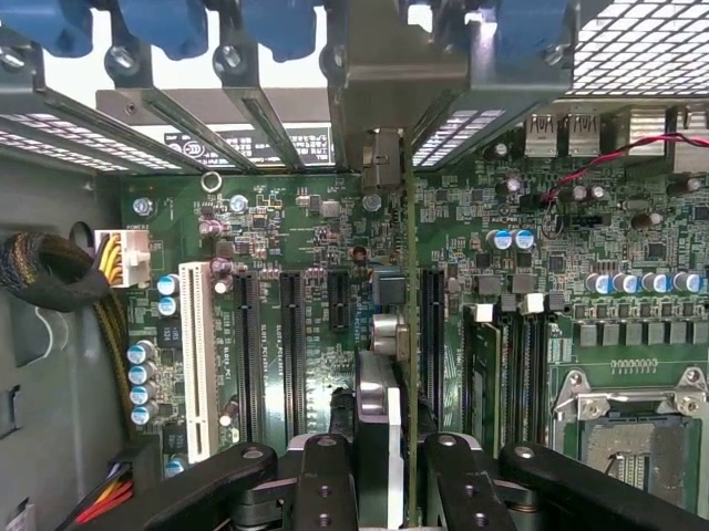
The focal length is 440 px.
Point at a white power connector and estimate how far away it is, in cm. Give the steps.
Position in the image: (134, 242)
Edges: (122, 230), (122, 287)
Span in the image = 287 - 230 = 57 px
Actual span: about 2.2 cm
Distance = focal length * actual span / span in the image = 440 * 2.2 / 57 = 17.0 cm
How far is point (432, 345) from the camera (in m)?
0.19
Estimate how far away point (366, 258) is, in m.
0.19
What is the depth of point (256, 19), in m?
0.07
